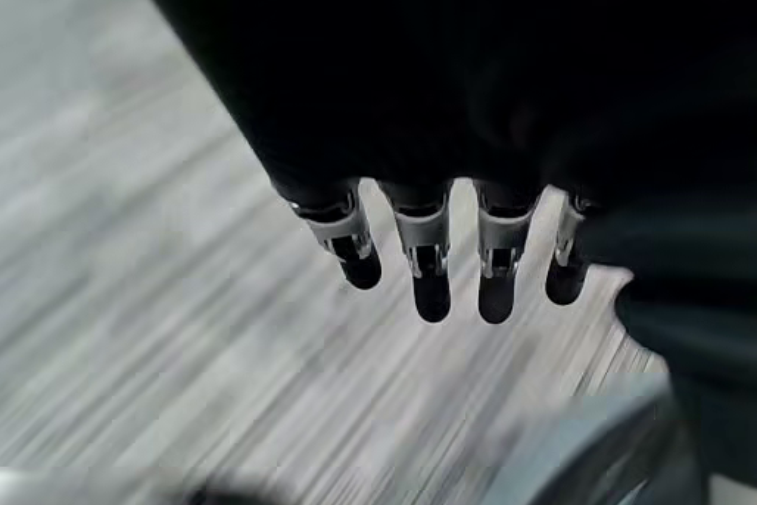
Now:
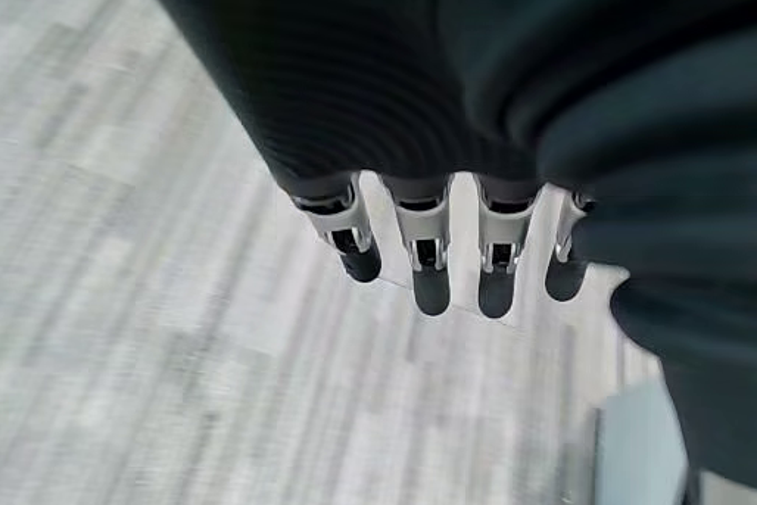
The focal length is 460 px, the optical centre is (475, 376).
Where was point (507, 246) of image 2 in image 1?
on the gripper
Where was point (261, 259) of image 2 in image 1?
[199, 190]
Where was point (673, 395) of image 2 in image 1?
on the gripper
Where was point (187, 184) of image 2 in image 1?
[168, 104]
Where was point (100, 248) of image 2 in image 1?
[54, 123]
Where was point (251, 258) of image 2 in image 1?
[189, 185]
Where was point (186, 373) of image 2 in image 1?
[61, 257]
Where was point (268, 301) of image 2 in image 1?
[183, 228]
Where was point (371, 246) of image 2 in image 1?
on the gripper
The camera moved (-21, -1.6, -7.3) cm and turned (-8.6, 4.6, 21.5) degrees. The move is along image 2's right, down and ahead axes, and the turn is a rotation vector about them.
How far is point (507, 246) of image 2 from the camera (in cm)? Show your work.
Match in image 1: it moves with the camera, so can't triangulate
Depth by eye ≈ 15.5 cm
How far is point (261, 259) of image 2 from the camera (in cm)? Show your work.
Match in image 1: (199, 190)
Lens distortion: small
With the camera's turn undone = (199, 190) rotated by (8.6, -4.6, -21.5) degrees = (58, 231)
Disparity in x = 58 − 261 = -203 px
Pixels from centre = 58 − 475 = -417 px
Depth = (focal length × move right − pixels from centre × move ahead) / disparity = (460 × (-21) − (-417) × (-7.3)) / (-203) = (-9660 − 3044.1) / (-203) = -12704.1 / (-203) = 62.6 cm
